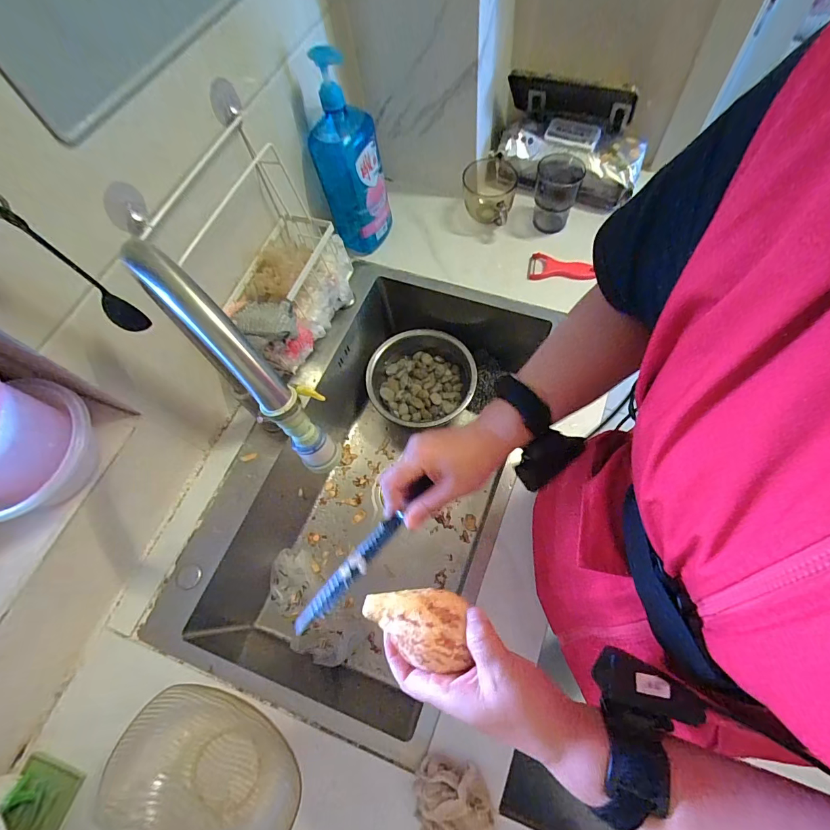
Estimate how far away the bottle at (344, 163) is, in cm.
70.2
